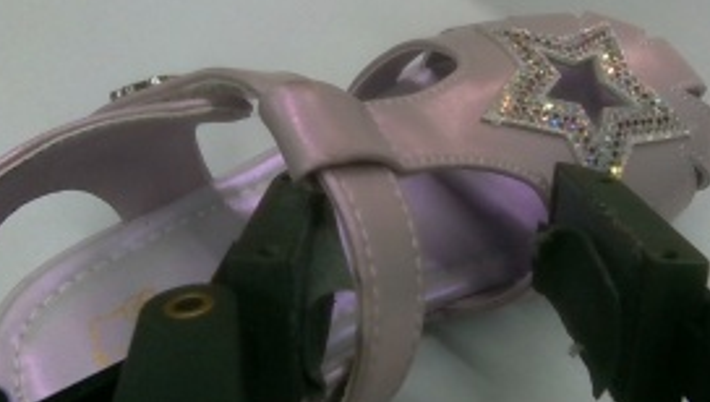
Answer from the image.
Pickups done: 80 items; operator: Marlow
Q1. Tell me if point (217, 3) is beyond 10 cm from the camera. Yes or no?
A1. Yes

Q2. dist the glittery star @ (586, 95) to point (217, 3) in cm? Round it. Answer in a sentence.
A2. The real-world distance between the glittery star @ (586, 95) and point (217, 3) is approximately 12 cm.

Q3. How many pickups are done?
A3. 80 items

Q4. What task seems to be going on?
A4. The gripper seems to be grasping a shoe by its strap.

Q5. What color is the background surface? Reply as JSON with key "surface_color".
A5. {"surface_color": "white"}

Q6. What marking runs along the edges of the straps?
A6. a line of pale stitching

